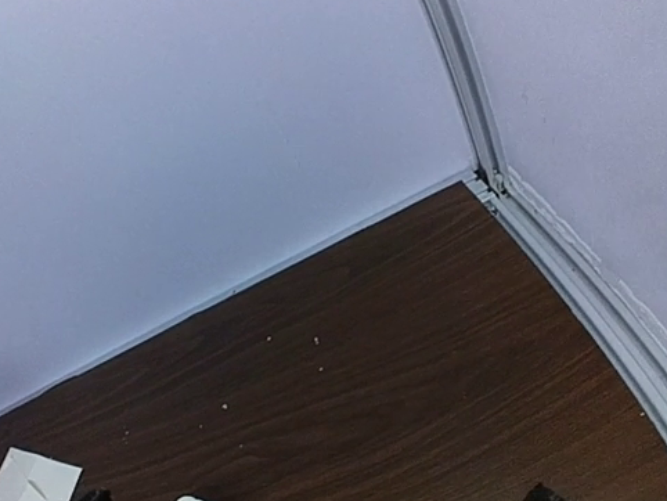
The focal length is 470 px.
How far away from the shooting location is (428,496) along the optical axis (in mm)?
296

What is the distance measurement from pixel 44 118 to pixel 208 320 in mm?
305

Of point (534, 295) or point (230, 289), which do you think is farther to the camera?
point (230, 289)

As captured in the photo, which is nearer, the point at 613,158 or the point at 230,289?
the point at 613,158

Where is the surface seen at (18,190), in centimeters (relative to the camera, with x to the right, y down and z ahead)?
(-36.5, -7.5, 46.0)

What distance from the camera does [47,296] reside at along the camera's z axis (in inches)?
21.44

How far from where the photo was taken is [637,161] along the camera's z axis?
269mm

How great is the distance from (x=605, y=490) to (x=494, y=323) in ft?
0.559

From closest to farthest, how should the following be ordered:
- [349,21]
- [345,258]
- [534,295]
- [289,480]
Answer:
[289,480] < [534,295] < [349,21] < [345,258]

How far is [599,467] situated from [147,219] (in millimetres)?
508

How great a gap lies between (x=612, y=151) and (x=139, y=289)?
54.2 centimetres

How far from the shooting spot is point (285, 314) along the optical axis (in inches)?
19.67

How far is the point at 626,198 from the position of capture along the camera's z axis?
304mm

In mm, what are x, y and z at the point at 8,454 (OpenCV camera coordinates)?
(-472, 293, 523)

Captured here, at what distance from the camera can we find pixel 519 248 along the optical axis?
1.400 feet

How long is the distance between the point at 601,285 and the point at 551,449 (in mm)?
158

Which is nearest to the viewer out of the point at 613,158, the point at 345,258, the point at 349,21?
the point at 613,158

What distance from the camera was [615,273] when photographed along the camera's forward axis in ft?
1.197

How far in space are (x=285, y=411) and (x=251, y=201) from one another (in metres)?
0.245

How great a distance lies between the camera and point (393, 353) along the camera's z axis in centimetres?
40.4

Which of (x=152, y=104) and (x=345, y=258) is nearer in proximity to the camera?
(x=152, y=104)

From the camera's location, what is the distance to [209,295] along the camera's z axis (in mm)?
586

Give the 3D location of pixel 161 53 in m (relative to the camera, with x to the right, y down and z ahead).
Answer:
(-0.170, -0.199, 0.421)
